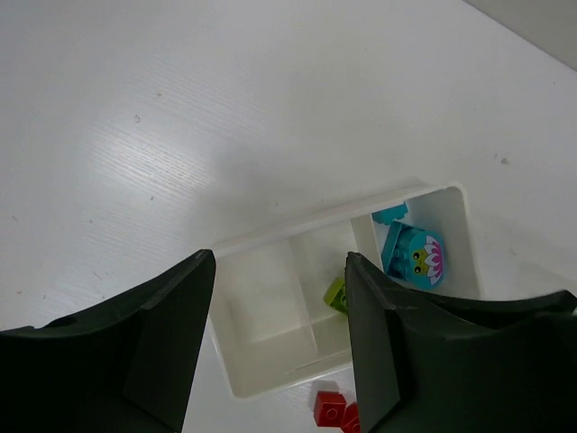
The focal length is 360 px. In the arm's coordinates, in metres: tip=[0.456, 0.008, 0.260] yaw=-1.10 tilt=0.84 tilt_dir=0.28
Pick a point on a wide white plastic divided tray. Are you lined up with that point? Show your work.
Wide white plastic divided tray: pixel (279, 337)
Where the gripper would land, going straight down: (238, 220)
Error right in the picture: about 0.046 m
Error up in the picture: about -0.133 m
Picture right, in the arm's axes = (cos(yaw), sin(yaw)) = (cos(-1.10), sin(-1.10)) = (0.454, -0.891)
Picture up, in the arm's axes = (-sin(yaw), cos(yaw)) = (0.891, 0.454)
Move = error right * picture right + error up * picture up = 0.046 * (0.454, -0.891) + (-0.133) * (0.891, 0.454) = (-0.098, -0.101) m
Target = tip + move = (0.456, 0.008) + (-0.098, -0.101) = (0.358, -0.093) m
Length of the move = sqrt((-0.098)^2 + (-0.101)^2) = 0.141 m
Lined up (within 0.02 m)? 0.141 >= 0.02, so no
